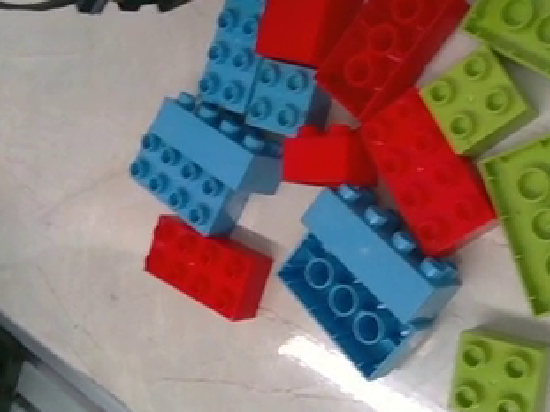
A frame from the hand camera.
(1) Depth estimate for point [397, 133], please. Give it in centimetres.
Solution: about 28.6 centimetres
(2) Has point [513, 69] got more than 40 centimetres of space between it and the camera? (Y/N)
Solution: N
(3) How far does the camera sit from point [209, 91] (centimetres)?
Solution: about 33.7 centimetres
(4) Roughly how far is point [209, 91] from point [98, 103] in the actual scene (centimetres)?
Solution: about 10.9 centimetres
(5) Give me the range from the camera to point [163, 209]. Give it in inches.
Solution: about 15.1 inches
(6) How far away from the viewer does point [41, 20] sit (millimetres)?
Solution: about 450 millimetres
